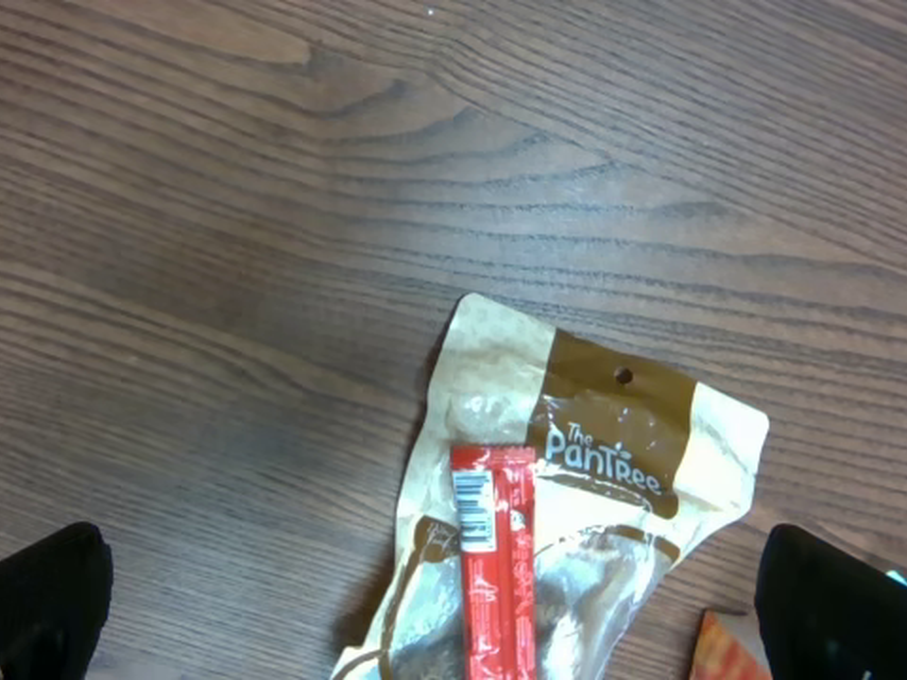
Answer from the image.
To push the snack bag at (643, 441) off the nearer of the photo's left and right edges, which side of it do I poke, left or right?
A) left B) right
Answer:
A) left
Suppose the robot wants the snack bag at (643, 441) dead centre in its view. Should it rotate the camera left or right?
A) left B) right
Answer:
B) right
